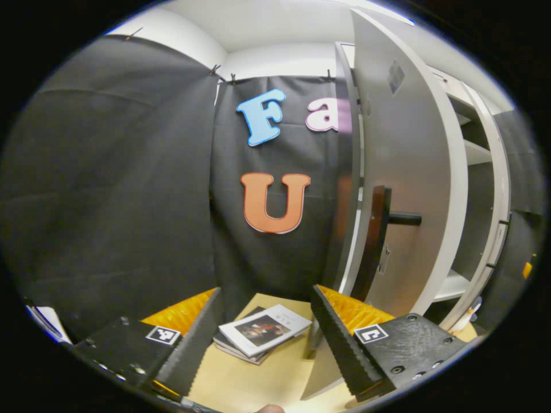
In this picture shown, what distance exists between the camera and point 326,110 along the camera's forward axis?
72.2 centimetres

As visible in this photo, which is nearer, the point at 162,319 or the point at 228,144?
the point at 162,319

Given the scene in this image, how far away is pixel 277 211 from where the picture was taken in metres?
0.794

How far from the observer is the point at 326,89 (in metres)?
0.726

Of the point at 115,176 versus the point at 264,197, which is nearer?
the point at 115,176

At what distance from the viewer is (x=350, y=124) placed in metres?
0.300

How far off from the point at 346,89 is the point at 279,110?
0.549 metres

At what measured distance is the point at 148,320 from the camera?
0.212ft

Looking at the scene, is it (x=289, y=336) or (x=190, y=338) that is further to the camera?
(x=289, y=336)

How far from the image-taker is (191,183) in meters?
0.695

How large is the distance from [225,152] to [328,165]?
468mm

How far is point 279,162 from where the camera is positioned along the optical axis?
2.557 ft

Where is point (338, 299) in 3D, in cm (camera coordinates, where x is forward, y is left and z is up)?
(10.8, -4.5, -7.4)

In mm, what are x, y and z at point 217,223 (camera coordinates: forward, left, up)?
(842, 275, -91)

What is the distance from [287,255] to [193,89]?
97.0cm

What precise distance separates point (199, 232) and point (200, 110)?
2.046ft

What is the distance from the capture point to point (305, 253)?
78.4cm
